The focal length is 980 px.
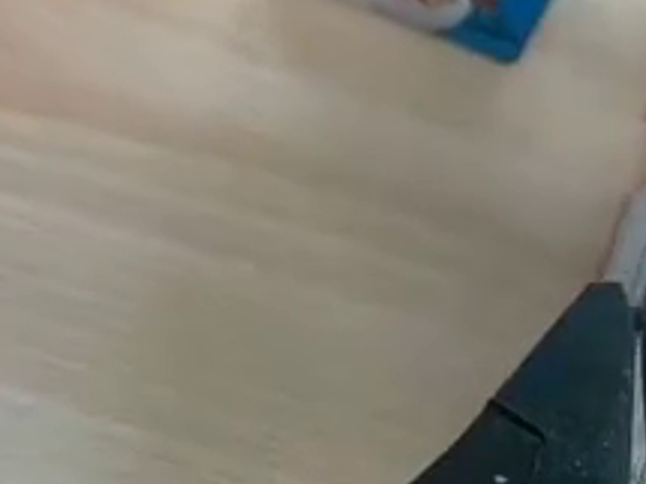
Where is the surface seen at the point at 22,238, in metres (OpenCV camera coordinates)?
(-0.065, -0.001, 0.242)

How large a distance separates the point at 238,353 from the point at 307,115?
2.34 inches

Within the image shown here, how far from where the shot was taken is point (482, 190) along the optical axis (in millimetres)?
244

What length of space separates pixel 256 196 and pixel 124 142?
1.30 inches

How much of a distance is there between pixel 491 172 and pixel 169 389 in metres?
0.09

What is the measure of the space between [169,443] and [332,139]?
0.258 feet

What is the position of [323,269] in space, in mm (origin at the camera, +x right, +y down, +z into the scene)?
(1, 6, 240)

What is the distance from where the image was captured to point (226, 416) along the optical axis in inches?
9.19

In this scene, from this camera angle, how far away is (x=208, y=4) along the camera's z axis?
0.26 metres

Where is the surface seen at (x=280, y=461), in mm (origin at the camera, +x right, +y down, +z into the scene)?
(-8, 49, 231)

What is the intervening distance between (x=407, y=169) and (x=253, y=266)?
43 millimetres

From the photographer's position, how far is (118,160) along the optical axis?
0.25m

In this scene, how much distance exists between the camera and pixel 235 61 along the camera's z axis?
0.25m

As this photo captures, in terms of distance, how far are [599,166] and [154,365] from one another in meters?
0.12

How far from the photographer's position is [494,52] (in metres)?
0.24

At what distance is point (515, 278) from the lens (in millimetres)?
239

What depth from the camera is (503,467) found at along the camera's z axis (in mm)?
66

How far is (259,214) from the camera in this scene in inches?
9.58
